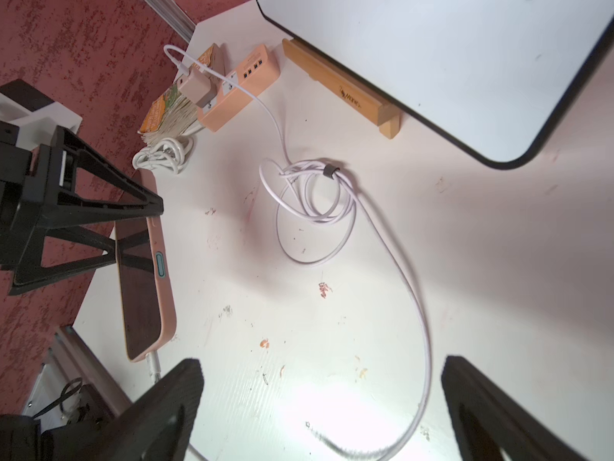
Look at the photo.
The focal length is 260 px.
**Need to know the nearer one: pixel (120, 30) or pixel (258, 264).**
Pixel (258, 264).

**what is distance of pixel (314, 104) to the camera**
35.8 centimeters.

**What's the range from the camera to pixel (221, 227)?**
39.2 centimeters.

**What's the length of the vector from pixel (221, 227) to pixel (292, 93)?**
21.6 centimeters.

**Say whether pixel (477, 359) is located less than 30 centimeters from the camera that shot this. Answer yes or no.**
Yes.

